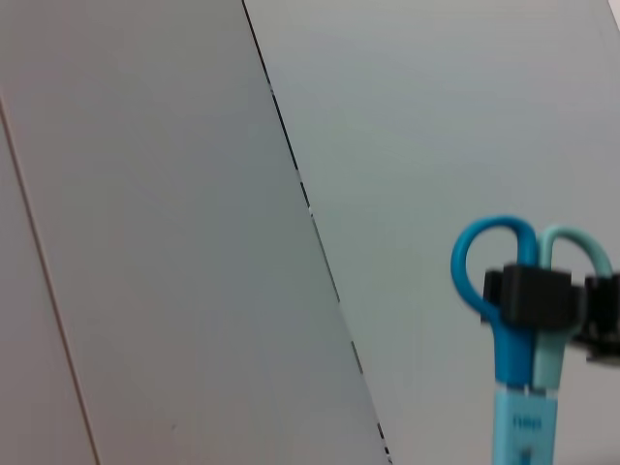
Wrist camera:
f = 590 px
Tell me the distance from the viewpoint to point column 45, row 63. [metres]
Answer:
About 0.50 metres.
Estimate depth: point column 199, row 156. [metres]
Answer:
Its depth is about 0.63 metres.
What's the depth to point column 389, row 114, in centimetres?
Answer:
I'd say 73 centimetres.
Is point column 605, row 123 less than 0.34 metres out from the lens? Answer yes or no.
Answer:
no
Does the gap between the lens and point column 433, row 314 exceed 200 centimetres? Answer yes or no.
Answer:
no
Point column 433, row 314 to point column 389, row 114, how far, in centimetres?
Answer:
I get 25 centimetres.
